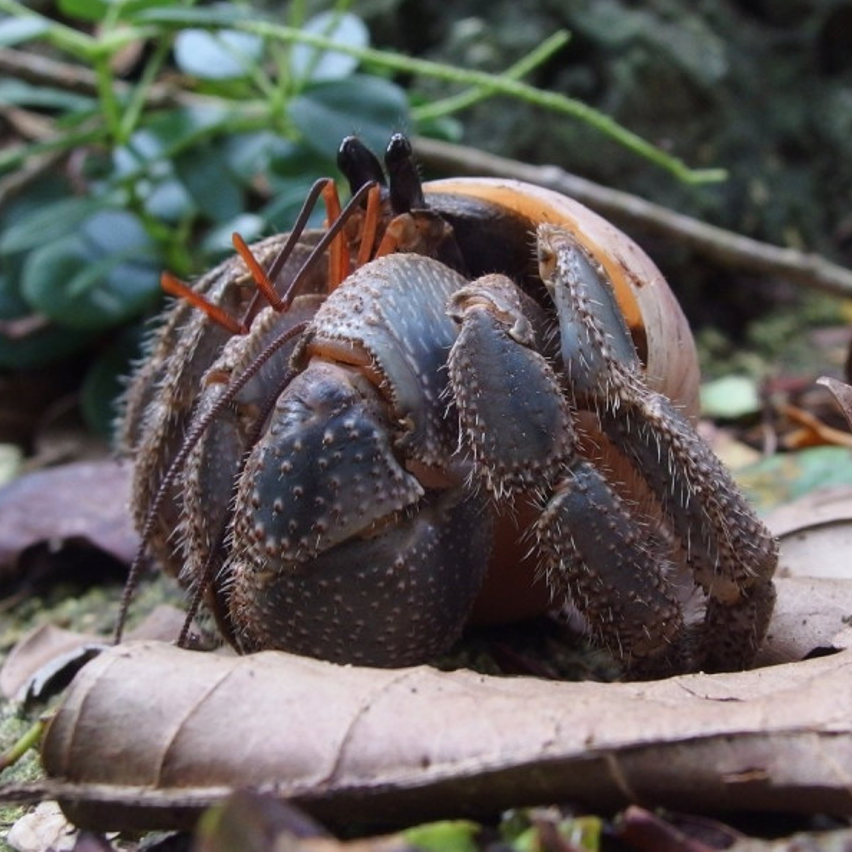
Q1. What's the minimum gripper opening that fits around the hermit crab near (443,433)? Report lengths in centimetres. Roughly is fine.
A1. About 6 cm.

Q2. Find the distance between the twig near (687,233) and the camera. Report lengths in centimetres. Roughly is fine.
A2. About 27 cm.

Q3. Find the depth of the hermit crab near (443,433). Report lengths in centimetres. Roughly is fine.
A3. About 16 cm.

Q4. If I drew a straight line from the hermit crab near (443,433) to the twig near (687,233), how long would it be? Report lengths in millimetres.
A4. About 122 mm.

